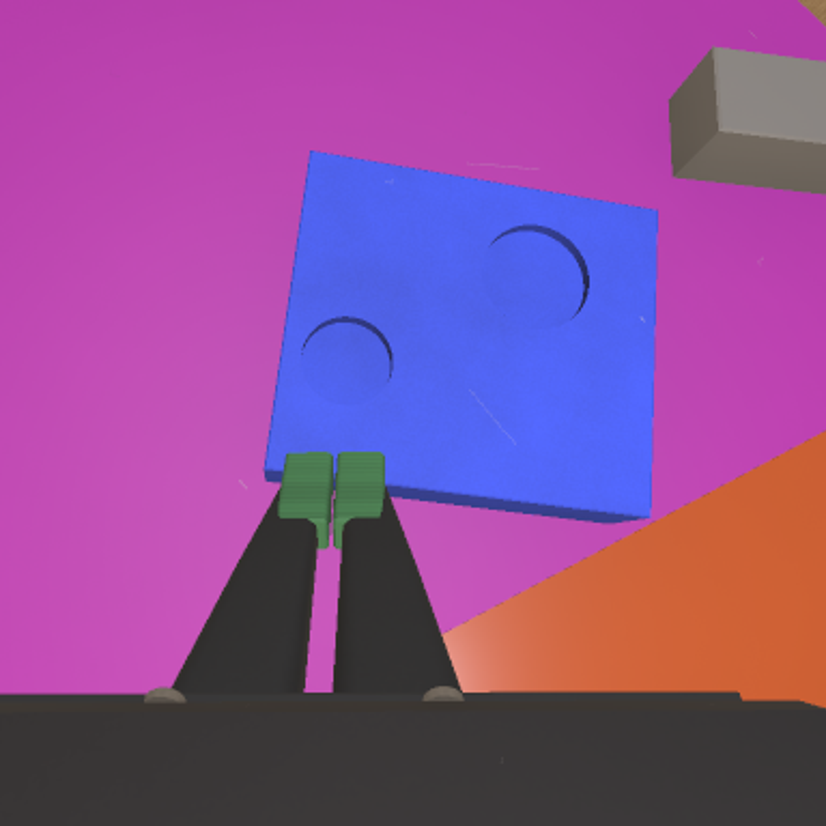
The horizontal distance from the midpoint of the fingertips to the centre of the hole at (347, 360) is 3.3 centimetres.
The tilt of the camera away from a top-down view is 16°.
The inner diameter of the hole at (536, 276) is 3.1 centimetres.
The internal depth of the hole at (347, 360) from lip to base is 0.5 centimetres.
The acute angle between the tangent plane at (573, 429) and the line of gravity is 90°.
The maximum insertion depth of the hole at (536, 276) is 0.4 centimetres.
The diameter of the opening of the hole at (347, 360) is 2.4 centimetres.
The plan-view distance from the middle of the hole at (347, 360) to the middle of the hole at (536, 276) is 5.8 centimetres.
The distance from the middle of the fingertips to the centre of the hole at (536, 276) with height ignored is 8.2 centimetres.
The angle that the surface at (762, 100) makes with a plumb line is 90°.
